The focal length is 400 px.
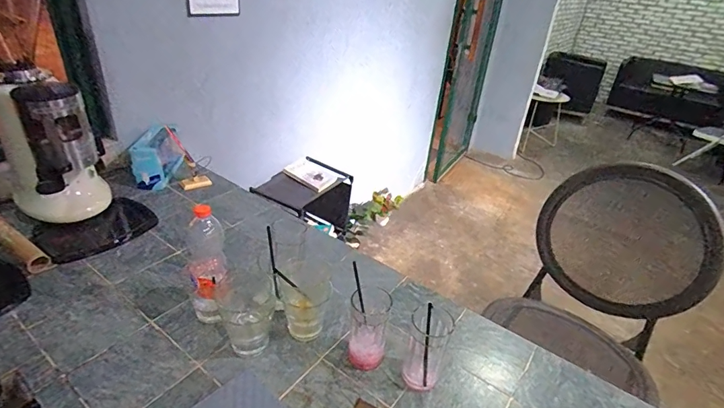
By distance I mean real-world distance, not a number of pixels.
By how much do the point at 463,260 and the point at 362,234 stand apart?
71.1 centimetres

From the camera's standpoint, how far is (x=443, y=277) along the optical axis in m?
2.600

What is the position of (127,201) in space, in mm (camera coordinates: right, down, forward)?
(-636, -6, 1098)

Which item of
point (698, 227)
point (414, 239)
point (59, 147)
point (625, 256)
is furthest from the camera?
point (414, 239)

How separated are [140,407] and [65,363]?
0.557ft

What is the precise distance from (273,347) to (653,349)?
2.022 meters

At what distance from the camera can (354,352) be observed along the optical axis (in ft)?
2.323

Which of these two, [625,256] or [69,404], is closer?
[69,404]

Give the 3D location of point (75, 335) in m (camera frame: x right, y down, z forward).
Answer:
(-0.526, 0.241, 0.741)

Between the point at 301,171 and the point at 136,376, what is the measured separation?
1.290m

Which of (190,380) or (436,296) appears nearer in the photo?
(190,380)

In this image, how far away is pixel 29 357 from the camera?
0.682m

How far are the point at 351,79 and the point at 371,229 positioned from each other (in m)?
1.089

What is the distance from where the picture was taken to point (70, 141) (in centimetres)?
89.3

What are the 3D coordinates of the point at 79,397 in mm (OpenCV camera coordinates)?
(-445, 304, 636)

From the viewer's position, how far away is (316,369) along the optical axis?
2.355 feet

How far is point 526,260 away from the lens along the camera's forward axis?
2.743 metres

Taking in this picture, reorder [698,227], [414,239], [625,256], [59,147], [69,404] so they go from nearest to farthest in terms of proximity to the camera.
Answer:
[69,404]
[59,147]
[698,227]
[625,256]
[414,239]

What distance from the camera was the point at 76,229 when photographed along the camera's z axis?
1.014m

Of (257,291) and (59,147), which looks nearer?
(257,291)

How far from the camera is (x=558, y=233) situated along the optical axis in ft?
3.895

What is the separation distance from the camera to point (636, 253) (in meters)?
1.082

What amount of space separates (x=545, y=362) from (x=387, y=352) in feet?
0.992
